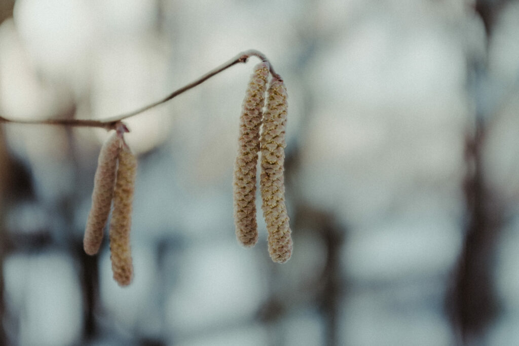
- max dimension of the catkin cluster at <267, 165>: 2 inches
